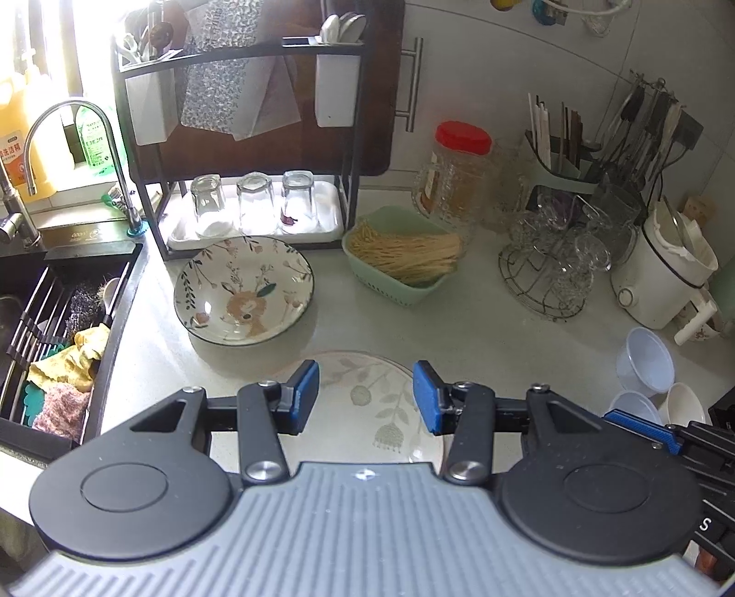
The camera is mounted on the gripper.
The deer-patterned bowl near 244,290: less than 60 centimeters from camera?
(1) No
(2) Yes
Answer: (2) Yes
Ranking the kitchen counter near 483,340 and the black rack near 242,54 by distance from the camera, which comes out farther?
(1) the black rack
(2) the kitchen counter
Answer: (2) the kitchen counter
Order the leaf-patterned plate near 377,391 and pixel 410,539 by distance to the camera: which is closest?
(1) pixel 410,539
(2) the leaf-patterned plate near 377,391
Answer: (1) pixel 410,539
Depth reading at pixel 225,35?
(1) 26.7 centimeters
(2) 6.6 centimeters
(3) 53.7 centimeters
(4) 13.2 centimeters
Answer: (1) 26.7 centimeters
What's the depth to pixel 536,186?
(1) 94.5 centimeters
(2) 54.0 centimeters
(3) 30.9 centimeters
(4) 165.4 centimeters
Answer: (2) 54.0 centimeters
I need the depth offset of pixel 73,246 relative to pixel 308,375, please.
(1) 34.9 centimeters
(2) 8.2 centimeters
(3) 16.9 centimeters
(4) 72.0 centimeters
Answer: (1) 34.9 centimeters
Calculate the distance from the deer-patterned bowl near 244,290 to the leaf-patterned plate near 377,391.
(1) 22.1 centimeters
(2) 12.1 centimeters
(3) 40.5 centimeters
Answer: (1) 22.1 centimeters
